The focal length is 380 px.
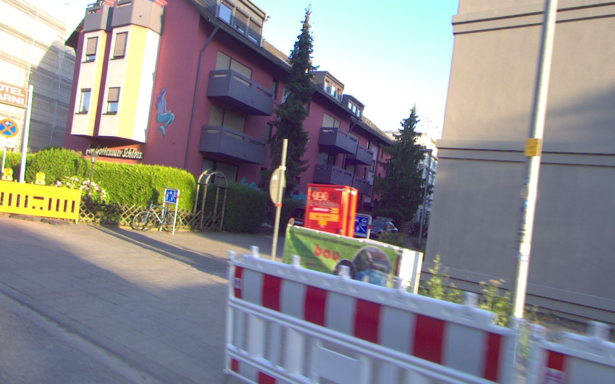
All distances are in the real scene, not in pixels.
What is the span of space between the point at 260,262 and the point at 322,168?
19.6 m

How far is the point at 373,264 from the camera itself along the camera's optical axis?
16.9 ft

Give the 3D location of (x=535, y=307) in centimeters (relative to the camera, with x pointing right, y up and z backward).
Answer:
(469, -228, -755)

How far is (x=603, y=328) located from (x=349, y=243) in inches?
211

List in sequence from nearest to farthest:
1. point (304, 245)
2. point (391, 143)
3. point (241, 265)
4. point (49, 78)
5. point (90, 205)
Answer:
point (304, 245) → point (241, 265) → point (90, 205) → point (49, 78) → point (391, 143)

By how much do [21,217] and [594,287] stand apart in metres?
15.1

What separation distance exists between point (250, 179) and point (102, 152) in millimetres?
8366

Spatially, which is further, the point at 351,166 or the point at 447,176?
the point at 351,166

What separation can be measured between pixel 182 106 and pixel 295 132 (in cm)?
605

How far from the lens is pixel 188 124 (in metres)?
19.7

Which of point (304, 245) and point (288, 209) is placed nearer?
point (304, 245)

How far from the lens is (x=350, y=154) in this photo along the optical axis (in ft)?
103

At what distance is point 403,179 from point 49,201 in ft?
95.7

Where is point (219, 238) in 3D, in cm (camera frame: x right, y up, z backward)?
(-331, -171, -1476)

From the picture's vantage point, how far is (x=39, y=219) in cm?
1232

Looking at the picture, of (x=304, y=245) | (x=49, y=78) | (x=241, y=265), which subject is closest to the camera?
(x=304, y=245)

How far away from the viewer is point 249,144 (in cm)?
2105

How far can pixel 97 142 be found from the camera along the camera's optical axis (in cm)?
2347

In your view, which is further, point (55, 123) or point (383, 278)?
point (55, 123)

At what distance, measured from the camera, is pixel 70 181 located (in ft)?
45.2

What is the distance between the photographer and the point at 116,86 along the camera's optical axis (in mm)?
20604

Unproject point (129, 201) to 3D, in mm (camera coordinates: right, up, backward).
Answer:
(-6867, -393, -15429)

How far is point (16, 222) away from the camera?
39.2 feet
